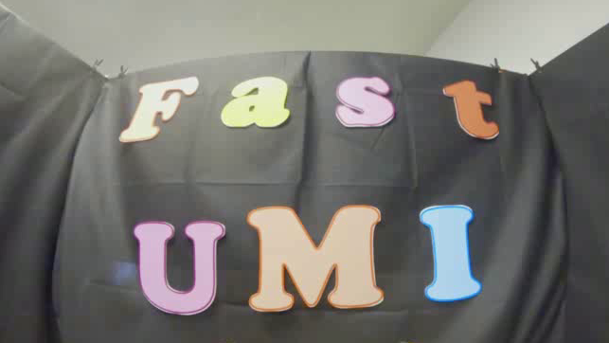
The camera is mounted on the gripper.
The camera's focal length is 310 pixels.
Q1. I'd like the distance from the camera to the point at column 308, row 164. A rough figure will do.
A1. Looking through the camera, the point at column 308, row 164 is about 92 centimetres away.

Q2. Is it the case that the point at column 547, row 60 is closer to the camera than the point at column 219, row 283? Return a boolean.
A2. false

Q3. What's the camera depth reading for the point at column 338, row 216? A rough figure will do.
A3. Looking through the camera, the point at column 338, row 216 is about 84 centimetres away.

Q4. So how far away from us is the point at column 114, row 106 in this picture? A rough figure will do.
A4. Along the camera's viewing axis, the point at column 114, row 106 is 106 centimetres out.

